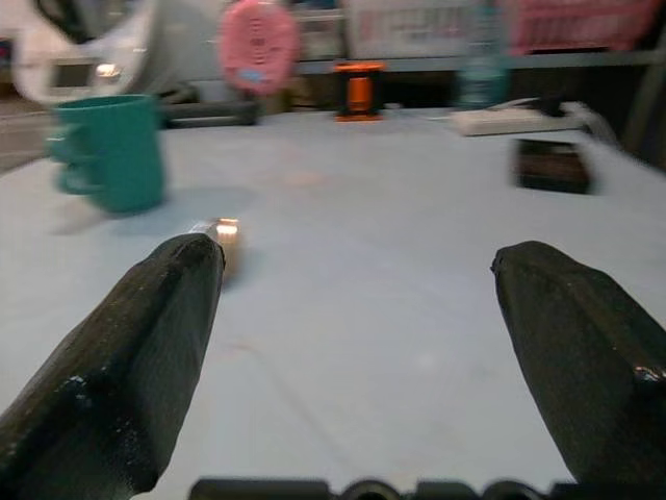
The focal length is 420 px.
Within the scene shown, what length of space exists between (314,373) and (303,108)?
0.672m

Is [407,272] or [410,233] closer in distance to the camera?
[407,272]

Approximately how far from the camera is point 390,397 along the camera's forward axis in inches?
7.17

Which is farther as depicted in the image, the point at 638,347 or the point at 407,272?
the point at 407,272

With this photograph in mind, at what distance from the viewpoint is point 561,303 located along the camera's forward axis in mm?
74

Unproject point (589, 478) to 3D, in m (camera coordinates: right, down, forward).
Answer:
(0.042, 0.038, 0.068)

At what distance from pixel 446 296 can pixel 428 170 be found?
0.236m

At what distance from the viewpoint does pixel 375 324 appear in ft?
0.739

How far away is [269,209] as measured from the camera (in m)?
0.369

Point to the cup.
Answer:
(112, 151)

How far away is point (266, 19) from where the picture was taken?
670 millimetres

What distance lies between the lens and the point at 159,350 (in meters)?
0.066

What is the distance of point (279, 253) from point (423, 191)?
16.9 centimetres

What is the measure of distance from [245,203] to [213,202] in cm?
3.0

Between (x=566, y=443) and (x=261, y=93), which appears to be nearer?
(x=566, y=443)

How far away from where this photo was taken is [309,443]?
0.164 m

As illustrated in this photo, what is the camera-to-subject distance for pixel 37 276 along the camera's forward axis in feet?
0.933

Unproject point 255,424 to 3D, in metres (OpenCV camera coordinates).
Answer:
(-0.031, 0.074, 0.173)
